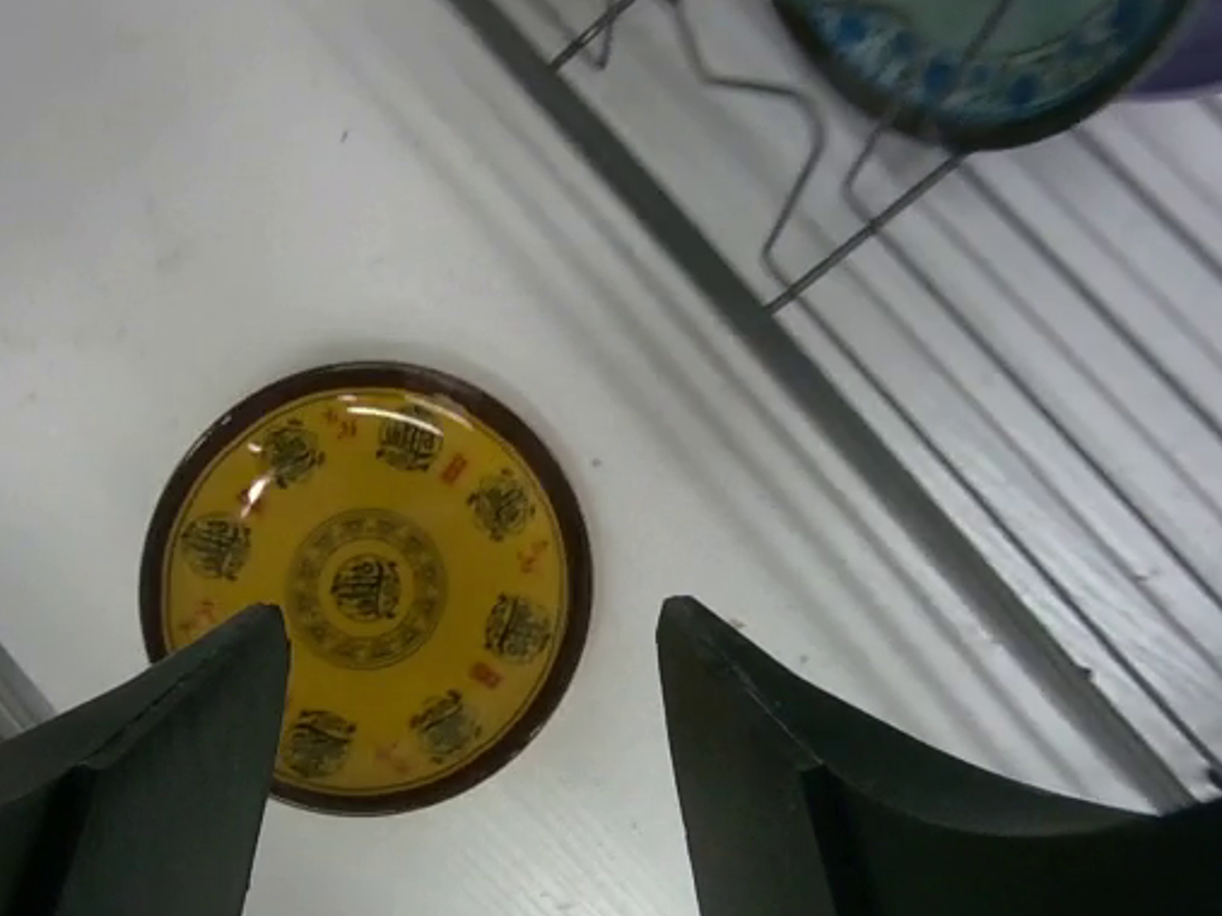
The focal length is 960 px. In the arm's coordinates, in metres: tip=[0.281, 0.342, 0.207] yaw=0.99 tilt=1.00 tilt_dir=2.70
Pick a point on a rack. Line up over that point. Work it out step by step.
Rack: pixel (1056, 418)
Where the gripper would land: (606, 607)
Error right in the picture: about 0.140 m
Error up in the picture: about 0.056 m
Picture right, in the arm's axes = (cos(yaw), sin(yaw)) = (cos(0.99), sin(0.99)) = (0.549, 0.836)
Picture up, in the arm's axes = (-sin(yaw), cos(yaw)) = (-0.836, 0.549)
Move = error right * picture right + error up * picture up = 0.140 * (0.549, 0.836) + 0.056 * (-0.836, 0.549) = (0.030, 0.148) m
New position = tip + move = (0.281, 0.342) + (0.030, 0.148) = (0.311, 0.490) m
Length of the move = sqrt(0.030^2 + 0.148^2) = 0.151 m
Lined up to begin with (within 0.02 m)? 0.151 >= 0.02, so no
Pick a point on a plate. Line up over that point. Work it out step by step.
Plate: pixel (374, 500)
Where the gripper would land: (606, 607)
Error right in the picture: about -0.079 m
Error up in the picture: about 0.038 m
Picture right, in the arm's axes = (cos(yaw), sin(yaw)) = (cos(0.99), sin(0.99)) = (0.549, 0.836)
Picture up, in the arm's axes = (-sin(yaw), cos(yaw)) = (-0.836, 0.549)
Move = error right * picture right + error up * picture up = -0.079 * (0.549, 0.836) + 0.038 * (-0.836, 0.549) = (-0.075, -0.045) m
New position = tip + move = (0.281, 0.342) + (-0.075, -0.045) = (0.206, 0.297) m
Length of the move = sqrt((-0.075)^2 + (-0.045)^2) = 0.087 m
Lined up to begin with (within 0.02 m)? 0.087 >= 0.02, so no
